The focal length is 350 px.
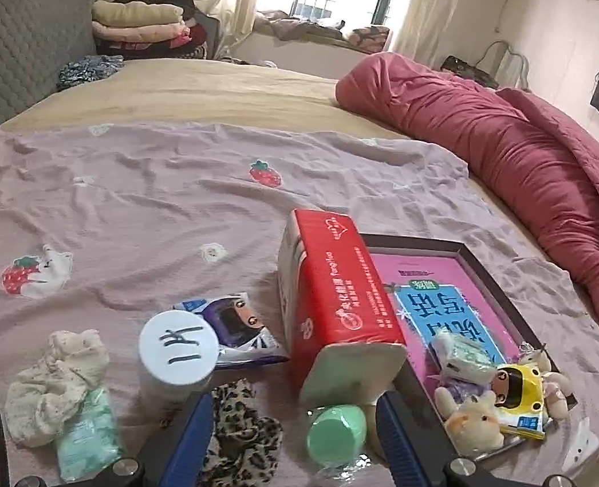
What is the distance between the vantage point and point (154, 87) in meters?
1.016

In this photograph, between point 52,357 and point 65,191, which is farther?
point 65,191

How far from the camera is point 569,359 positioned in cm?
39.5

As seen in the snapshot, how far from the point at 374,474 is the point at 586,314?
0.546m

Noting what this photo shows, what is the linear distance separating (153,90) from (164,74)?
322 millimetres

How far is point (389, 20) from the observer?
2.959 m

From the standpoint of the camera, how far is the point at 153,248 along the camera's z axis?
1.279ft

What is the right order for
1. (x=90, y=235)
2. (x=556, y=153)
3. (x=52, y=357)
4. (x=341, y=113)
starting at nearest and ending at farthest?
(x=52, y=357) < (x=90, y=235) < (x=556, y=153) < (x=341, y=113)

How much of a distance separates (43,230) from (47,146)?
0.911 ft

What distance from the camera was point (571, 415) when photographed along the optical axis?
314 millimetres

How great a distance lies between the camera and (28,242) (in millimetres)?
349

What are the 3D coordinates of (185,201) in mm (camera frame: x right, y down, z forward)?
(-163, -63, 487)

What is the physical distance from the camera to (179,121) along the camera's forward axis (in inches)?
29.84

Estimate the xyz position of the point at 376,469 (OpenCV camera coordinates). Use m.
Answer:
(0.063, 0.177, 0.233)

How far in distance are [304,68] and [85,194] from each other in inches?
109.76

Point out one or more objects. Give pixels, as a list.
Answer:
- peach teardrop makeup sponge (377, 433)

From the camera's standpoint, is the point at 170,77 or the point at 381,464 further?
the point at 170,77

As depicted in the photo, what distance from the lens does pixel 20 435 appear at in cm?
17.1
